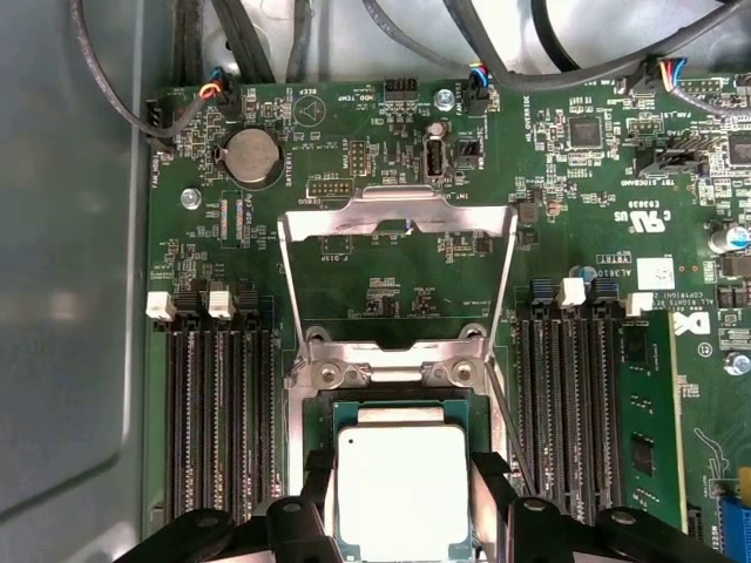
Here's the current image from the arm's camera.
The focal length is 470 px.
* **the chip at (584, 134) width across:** 12 mm
